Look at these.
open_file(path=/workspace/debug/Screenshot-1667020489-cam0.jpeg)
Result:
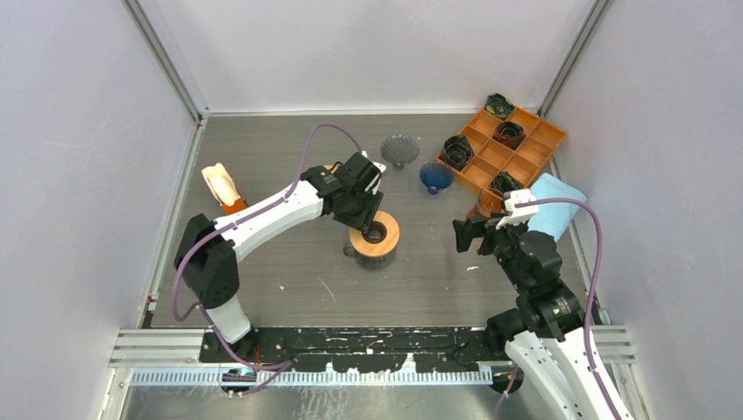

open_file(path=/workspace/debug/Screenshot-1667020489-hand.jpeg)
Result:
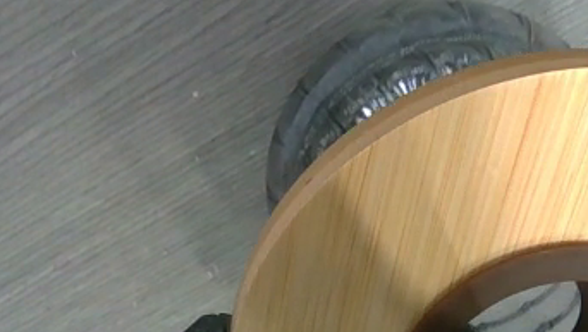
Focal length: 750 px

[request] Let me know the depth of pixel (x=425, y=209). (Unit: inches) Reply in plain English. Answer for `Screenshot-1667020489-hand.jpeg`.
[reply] 4.6 inches, roughly.
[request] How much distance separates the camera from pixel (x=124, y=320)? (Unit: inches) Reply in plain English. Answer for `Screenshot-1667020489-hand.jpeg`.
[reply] Estimated at 10.4 inches.
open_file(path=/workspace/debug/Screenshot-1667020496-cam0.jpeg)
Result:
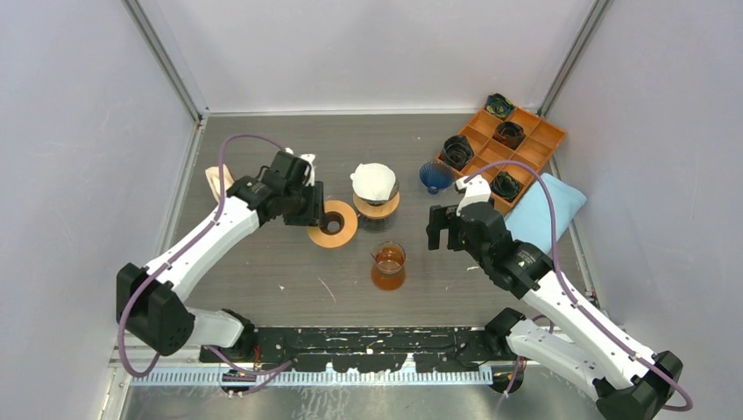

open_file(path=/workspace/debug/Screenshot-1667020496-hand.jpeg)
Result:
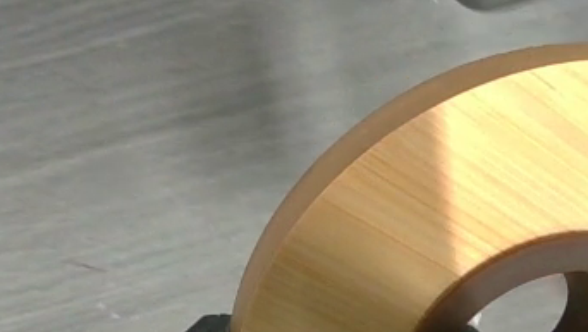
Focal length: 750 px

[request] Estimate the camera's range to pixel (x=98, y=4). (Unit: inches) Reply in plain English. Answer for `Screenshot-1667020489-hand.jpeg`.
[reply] Somewhere near 9.0 inches.
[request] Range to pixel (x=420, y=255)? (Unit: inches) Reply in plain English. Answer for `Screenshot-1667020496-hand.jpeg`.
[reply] Roughly 4.8 inches from the viewpoint.
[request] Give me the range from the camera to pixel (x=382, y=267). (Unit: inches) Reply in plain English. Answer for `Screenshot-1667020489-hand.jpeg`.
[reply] Maybe 4.7 inches.
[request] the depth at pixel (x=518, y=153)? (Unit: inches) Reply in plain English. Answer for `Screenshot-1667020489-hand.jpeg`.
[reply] 4.4 inches.
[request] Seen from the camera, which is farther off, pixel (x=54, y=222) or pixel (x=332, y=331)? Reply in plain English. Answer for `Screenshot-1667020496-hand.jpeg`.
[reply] pixel (x=54, y=222)
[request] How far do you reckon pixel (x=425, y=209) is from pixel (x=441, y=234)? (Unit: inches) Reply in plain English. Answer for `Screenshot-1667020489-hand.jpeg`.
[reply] Somewhere around 0.2 inches.
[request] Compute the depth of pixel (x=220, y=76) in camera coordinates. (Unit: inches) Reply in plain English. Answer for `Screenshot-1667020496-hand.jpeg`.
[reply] Approximately 10.6 inches.
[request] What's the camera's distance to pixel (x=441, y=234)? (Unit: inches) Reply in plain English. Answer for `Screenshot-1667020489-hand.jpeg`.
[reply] About 4.6 inches.
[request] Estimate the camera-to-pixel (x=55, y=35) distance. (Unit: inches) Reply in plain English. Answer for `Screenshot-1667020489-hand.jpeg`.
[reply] 9.1 inches, roughly.
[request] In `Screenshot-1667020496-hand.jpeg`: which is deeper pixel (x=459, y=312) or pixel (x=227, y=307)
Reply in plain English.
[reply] Pixel (x=227, y=307) is the more distant one.
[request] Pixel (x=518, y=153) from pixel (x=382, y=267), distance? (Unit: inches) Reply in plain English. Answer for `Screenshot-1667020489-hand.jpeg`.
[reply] My estimate is 1.1 inches.
